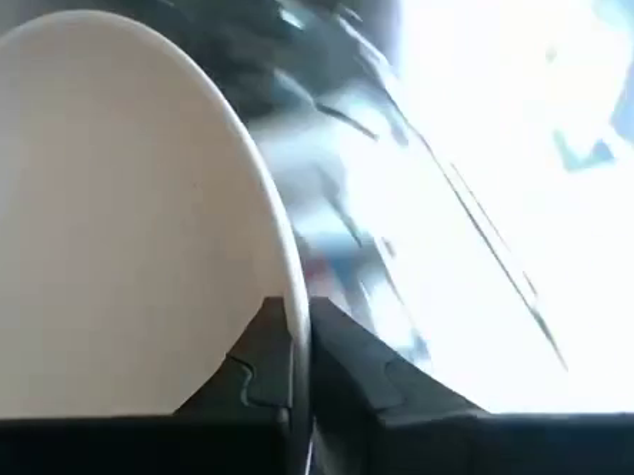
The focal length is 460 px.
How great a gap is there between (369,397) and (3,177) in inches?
5.97

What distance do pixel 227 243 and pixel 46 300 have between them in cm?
7.6

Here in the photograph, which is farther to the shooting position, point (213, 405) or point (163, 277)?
point (163, 277)

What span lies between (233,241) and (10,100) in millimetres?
92

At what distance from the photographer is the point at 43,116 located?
141mm

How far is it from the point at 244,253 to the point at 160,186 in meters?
0.034

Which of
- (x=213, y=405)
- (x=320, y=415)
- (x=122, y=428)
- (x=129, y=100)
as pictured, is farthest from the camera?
(x=129, y=100)

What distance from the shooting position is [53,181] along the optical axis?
5.78 inches

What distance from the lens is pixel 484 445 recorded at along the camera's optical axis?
37mm

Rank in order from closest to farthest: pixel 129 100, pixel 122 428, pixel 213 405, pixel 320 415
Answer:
pixel 122 428, pixel 213 405, pixel 320 415, pixel 129 100

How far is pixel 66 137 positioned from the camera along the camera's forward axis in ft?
0.462

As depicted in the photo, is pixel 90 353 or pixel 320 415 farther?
pixel 90 353

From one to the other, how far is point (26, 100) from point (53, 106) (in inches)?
0.43

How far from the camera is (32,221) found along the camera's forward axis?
15.2 cm

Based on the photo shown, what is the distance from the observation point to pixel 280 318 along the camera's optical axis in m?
0.092

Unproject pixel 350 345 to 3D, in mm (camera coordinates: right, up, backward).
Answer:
(6, -18, -81)

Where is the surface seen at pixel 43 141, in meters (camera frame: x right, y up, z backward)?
(-0.090, 0.031, -0.144)

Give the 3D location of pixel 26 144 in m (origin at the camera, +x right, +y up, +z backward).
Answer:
(-0.097, 0.031, -0.146)

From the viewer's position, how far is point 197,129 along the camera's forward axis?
119mm

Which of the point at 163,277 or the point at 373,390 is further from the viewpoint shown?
the point at 163,277

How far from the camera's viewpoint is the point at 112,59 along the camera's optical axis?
12.3 centimetres

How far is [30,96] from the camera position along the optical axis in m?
0.139

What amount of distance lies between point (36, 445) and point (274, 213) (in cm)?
7.0
